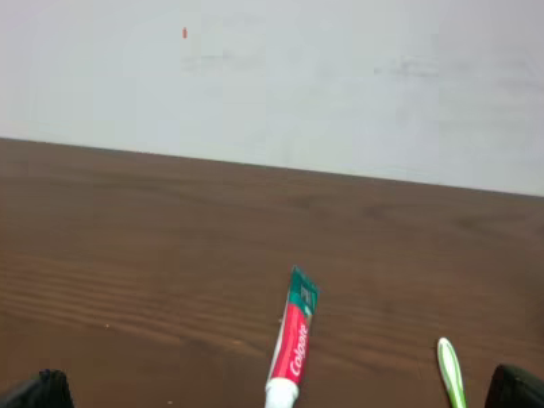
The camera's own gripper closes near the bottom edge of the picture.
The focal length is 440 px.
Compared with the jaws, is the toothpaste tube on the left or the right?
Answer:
right
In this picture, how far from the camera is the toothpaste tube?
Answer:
about 30.8 cm
